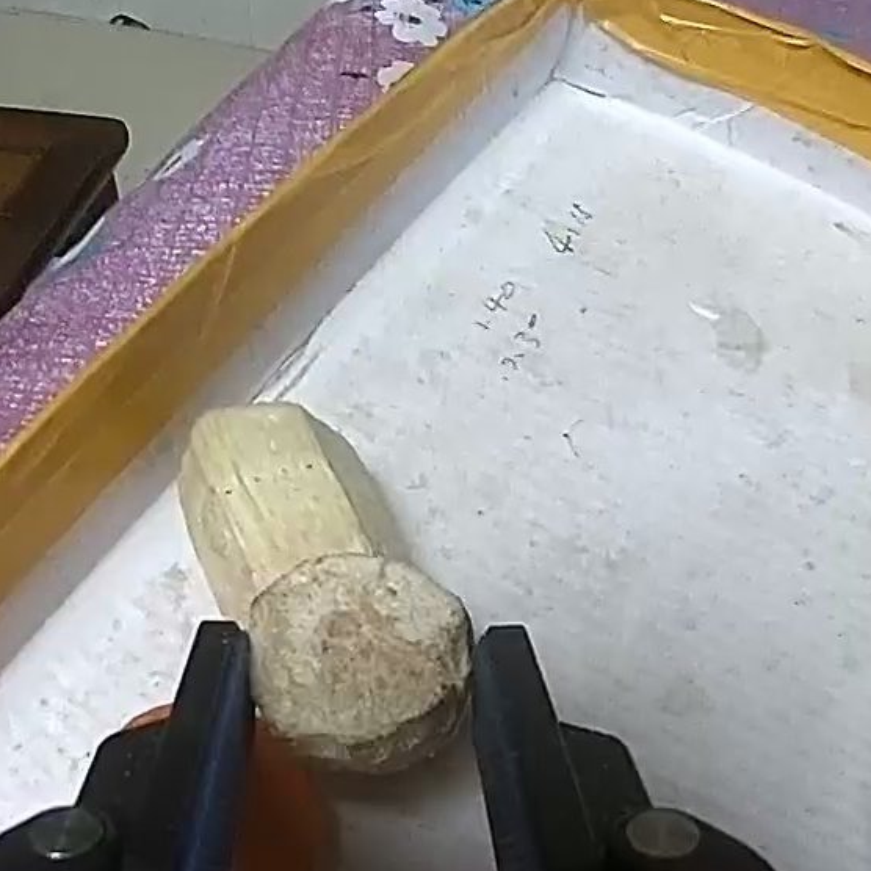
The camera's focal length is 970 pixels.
will need to grip the round beige chunk at pixel (x=357, y=646), how wide is it
Use centimeters. Just the number.
Answer:
2.7
From this vantage point, how far off is the round beige chunk at pixel (x=357, y=646)? Use centimeters. Just the number.
Answer:
11.5
